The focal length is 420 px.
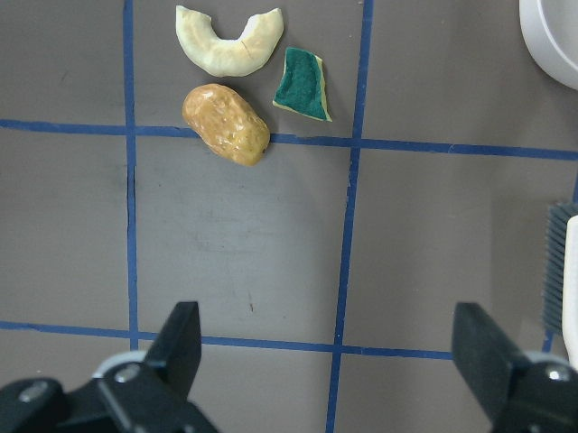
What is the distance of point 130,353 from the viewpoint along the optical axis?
47.5cm

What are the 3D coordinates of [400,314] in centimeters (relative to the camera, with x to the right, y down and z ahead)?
(11.8, 10.9, 46.0)

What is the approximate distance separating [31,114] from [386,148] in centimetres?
38.0

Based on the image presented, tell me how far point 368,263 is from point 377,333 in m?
0.079

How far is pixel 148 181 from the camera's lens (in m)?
0.451

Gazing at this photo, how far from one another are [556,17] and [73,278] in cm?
57.7

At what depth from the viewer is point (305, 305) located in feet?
1.516

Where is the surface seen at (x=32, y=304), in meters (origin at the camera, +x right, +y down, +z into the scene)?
(-0.295, 0.101, 0.471)

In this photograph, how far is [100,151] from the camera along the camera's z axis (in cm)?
44.8

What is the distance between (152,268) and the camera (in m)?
0.463

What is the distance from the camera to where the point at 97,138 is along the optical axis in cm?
44.7

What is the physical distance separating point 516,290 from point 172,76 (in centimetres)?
43.2

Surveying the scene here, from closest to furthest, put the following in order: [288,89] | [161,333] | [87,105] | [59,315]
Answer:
[161,333] → [288,89] → [87,105] → [59,315]

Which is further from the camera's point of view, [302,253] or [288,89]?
[302,253]

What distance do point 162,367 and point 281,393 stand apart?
0.407 m

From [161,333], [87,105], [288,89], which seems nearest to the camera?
[161,333]

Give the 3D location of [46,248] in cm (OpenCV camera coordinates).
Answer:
(-27.4, 3.7, 46.4)

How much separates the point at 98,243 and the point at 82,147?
0.105 meters

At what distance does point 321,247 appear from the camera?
17.90 inches

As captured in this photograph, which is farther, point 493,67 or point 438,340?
point 438,340

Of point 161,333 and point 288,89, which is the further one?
point 288,89

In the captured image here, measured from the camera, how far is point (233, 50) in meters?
0.399

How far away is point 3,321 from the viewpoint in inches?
18.70
